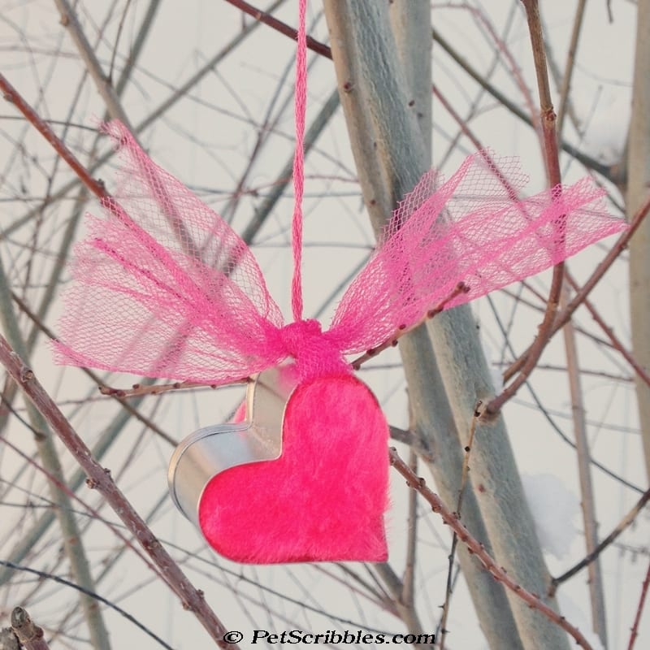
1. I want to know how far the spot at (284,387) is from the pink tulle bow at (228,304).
3.6cm
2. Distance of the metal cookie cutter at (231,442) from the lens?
38.6cm
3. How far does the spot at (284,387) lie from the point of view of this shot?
39.3cm
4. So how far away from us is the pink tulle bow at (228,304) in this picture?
41.0cm
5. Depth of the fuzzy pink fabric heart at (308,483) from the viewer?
39.5cm
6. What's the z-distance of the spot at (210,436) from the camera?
38.2cm
